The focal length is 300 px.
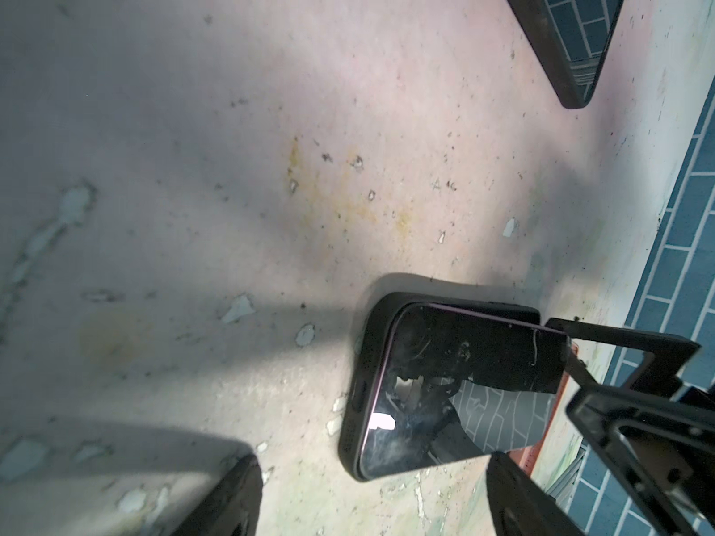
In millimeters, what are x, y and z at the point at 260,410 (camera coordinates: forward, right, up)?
(92, -30, -42)

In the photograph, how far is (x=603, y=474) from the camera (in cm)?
55.7

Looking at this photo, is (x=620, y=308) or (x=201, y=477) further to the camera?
(x=620, y=308)

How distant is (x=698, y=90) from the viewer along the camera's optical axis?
41.0 centimetres

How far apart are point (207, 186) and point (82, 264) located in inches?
1.10

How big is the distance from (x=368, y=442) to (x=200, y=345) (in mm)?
69

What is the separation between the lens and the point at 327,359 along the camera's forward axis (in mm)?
105

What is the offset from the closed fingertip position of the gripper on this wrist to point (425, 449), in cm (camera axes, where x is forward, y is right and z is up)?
(3.7, 2.6, -1.7)

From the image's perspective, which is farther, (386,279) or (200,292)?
(386,279)

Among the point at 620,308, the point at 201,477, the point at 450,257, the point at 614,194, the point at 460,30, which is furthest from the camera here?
the point at 620,308

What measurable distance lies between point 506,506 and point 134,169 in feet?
0.375

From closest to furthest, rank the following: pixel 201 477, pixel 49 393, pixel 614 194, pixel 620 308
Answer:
1. pixel 49 393
2. pixel 201 477
3. pixel 614 194
4. pixel 620 308

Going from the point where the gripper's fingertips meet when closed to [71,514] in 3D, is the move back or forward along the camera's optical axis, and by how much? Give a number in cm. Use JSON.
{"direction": "back", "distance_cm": 2.2}

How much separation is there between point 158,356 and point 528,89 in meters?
0.180

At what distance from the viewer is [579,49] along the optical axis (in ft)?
0.486

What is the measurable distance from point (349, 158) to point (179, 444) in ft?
0.291

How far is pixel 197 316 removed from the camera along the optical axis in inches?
3.02

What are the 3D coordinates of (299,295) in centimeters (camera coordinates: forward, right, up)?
(9.3, -1.8, -0.9)

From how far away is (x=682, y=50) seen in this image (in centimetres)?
30.5

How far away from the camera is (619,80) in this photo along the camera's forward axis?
0.720 feet

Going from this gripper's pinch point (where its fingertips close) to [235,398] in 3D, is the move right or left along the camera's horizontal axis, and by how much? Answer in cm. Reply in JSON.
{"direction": "left", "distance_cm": 3.9}

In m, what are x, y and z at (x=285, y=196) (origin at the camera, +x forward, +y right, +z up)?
(0.085, -0.019, 0.018)

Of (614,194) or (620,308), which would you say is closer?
(614,194)

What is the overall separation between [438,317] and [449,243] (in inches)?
1.40

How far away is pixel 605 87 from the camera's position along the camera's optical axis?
0.676 feet

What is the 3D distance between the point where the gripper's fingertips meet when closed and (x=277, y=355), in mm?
43

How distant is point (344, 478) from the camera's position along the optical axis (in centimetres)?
12.4
